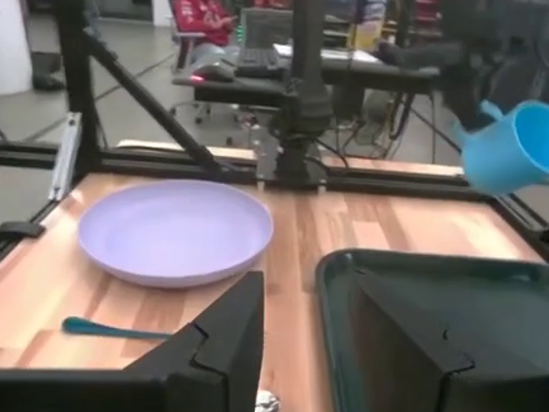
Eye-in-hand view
Q: Let me check the distance from the tray at (x=468, y=316) to the cup at (x=519, y=146).
Options: 19.5 cm | 35.5 cm
A: 19.5 cm
Q: For this image, determine the depth of the cup at (x=519, y=146).
Options: 40.7 cm | 20.5 cm
A: 40.7 cm
Q: What's the distance to point (x=235, y=145) from the camera position?
Options: 742.1 cm | 303.7 cm | 194.3 cm | 474.7 cm
A: 303.7 cm
Q: In this picture, how far from the camera is the tray at (x=468, y=316)?
Options: 46.7 cm | 26.0 cm | 84.0 cm
A: 46.7 cm
Q: what is distance of point (x=1, y=105) to the camera
Options: 727.9 cm | 352.4 cm | 1046.1 cm | 506.5 cm
A: 352.4 cm
Q: Which is the more distant of point (x=240, y=312) and point (x=159, y=328)?
Options: point (x=240, y=312) | point (x=159, y=328)
A: point (x=159, y=328)
Q: Find the depth of point (x=318, y=298).
Options: 45.0 cm | 17.8 cm | 71.6 cm | 28.3 cm
A: 45.0 cm
